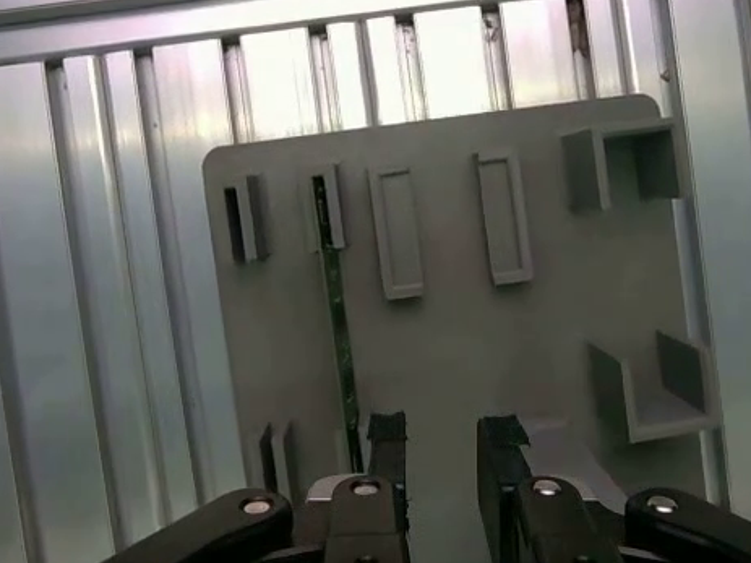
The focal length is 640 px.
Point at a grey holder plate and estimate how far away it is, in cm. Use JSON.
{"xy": [552, 336], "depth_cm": 28.9}
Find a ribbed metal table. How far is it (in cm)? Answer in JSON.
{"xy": [67, 336], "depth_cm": 28.8}
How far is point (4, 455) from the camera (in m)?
0.287
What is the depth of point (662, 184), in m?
0.269
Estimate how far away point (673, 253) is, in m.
0.292
